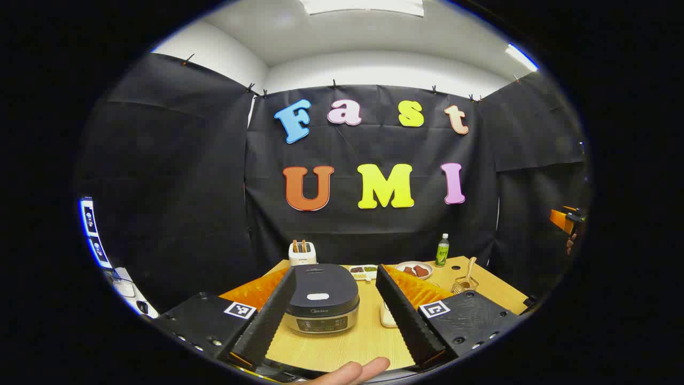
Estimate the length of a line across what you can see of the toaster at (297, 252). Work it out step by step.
True size: about 12.0 cm
Opposite edges: (288, 253), (315, 251)
Apparent size = sqrt((315 - 288)^2 + (253 - 251)^2) = 27 px
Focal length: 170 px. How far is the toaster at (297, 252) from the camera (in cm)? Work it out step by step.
Distance = focal length * true size / apparent size = 170 * 12.0 / 27 = 75.6 cm
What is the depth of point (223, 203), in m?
0.83
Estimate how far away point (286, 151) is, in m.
1.05
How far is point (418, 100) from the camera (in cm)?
100.5
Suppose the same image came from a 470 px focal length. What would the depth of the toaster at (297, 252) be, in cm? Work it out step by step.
Distance = focal length * true size / apparent size = 470 * 12.0 / 27 = 208.9 cm
